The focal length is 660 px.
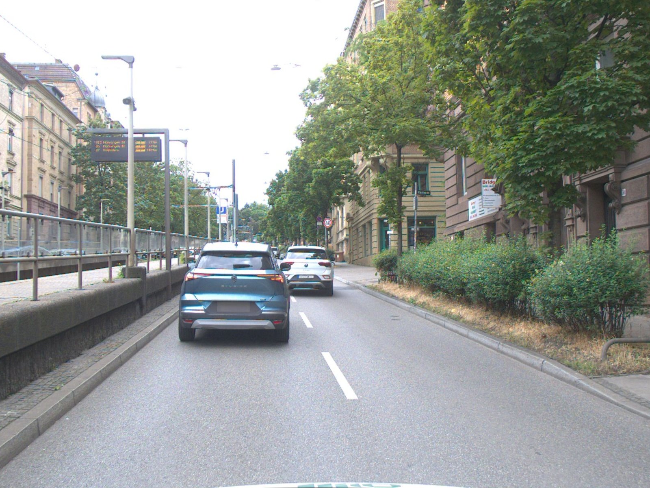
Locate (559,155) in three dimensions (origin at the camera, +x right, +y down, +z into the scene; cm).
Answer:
(341, -123, 958)

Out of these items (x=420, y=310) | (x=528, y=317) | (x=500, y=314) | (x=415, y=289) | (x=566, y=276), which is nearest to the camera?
(x=566, y=276)

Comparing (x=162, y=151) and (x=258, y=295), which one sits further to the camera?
(x=162, y=151)

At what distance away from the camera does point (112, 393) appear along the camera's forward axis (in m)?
6.78

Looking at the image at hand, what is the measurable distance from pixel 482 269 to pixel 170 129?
8.63 m

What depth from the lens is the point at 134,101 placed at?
12517mm

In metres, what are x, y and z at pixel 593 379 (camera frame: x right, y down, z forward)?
(3.07, 1.48, 7.55)

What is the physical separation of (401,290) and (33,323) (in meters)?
14.9

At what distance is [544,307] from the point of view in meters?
9.48

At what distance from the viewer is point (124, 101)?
487 inches

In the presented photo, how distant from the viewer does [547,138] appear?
975 cm

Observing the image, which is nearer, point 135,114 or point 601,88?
point 601,88

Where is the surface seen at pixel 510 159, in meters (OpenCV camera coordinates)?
(2.89, -1.25, 10.25)

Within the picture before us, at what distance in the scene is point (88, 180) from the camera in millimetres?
70401

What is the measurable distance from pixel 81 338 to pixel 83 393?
198cm

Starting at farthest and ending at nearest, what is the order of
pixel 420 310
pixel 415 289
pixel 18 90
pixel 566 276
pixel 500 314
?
pixel 18 90, pixel 415 289, pixel 420 310, pixel 500 314, pixel 566 276

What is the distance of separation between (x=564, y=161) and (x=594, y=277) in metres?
2.53

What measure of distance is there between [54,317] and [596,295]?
643cm

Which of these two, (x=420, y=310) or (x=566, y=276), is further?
(x=420, y=310)

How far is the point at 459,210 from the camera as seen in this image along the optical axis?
25289 mm

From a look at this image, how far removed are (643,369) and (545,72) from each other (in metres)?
4.57

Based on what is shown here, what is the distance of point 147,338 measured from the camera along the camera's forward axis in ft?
32.8

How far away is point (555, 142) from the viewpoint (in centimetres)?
940
